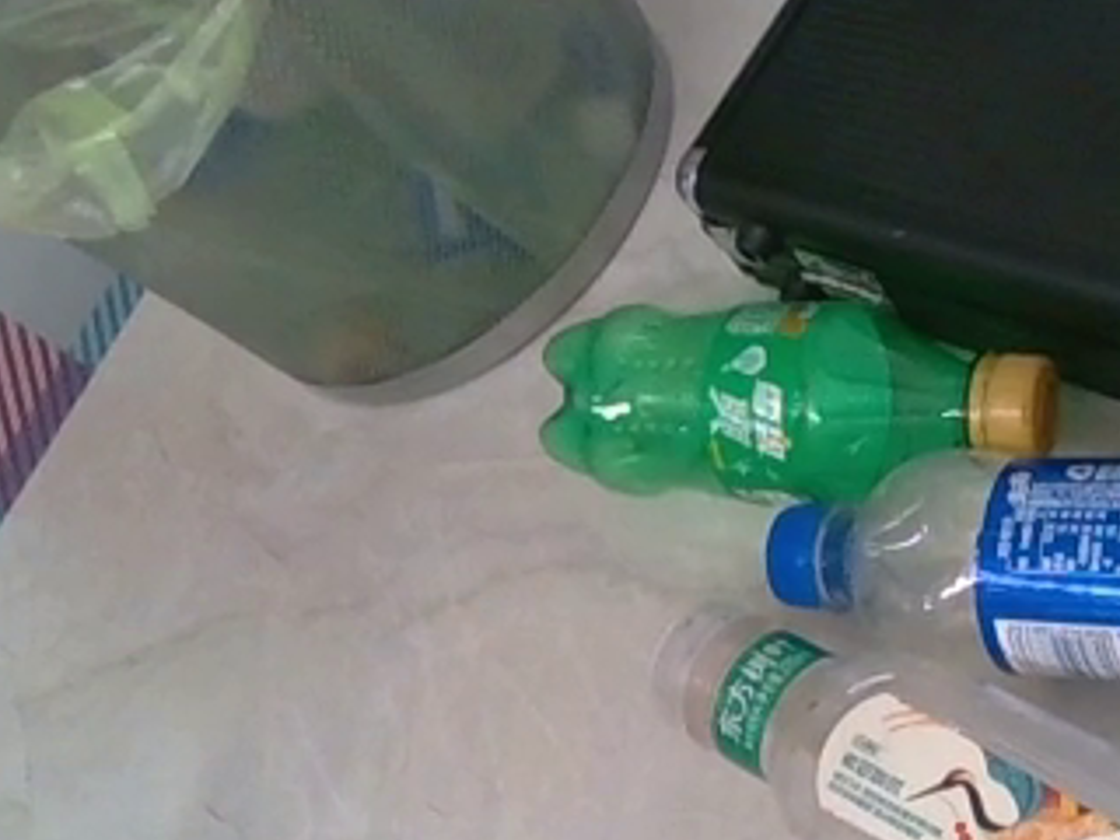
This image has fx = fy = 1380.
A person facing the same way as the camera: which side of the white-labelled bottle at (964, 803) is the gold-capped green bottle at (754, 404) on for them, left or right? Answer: Left.
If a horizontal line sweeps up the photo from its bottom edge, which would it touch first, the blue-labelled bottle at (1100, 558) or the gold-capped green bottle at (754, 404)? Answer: The blue-labelled bottle.
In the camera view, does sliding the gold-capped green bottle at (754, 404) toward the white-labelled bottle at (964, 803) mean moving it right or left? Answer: Right.
